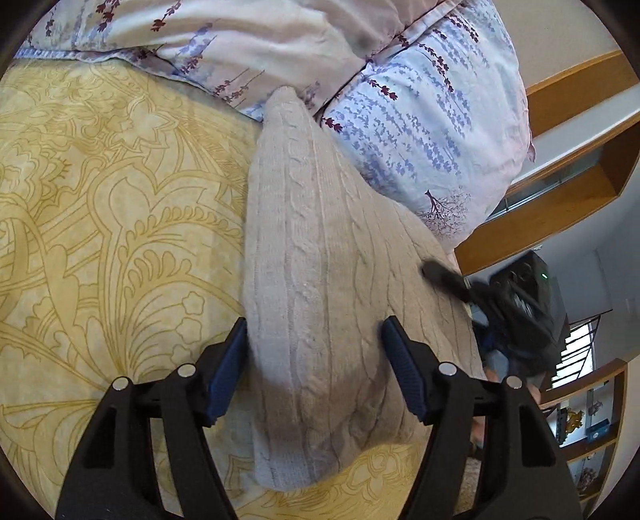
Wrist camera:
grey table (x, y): grey table not found
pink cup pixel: pink cup not found
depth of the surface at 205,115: 147 millimetres
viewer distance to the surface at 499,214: 1391 millimetres
